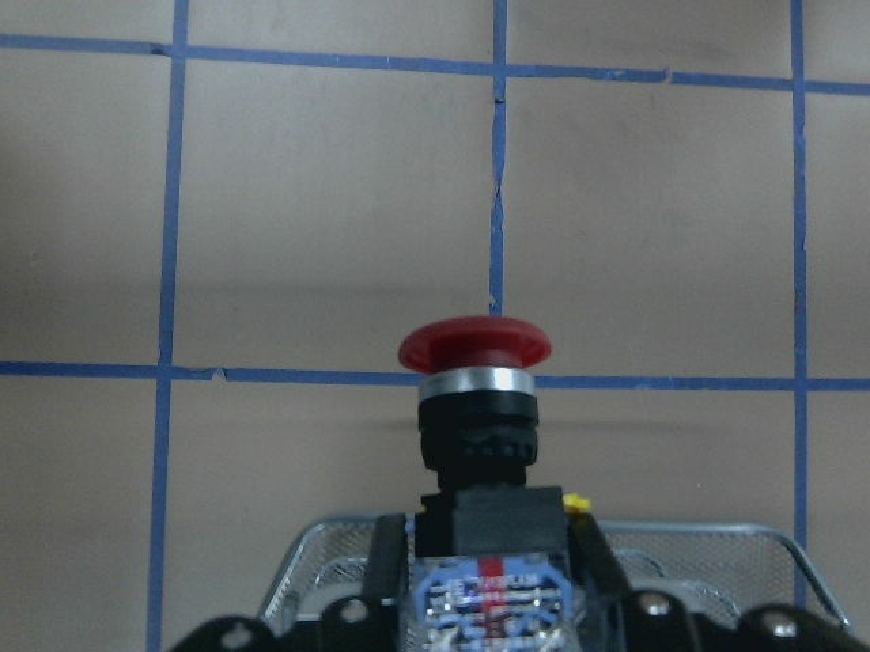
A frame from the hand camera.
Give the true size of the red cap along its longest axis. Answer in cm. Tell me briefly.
Roughly 4.2 cm.
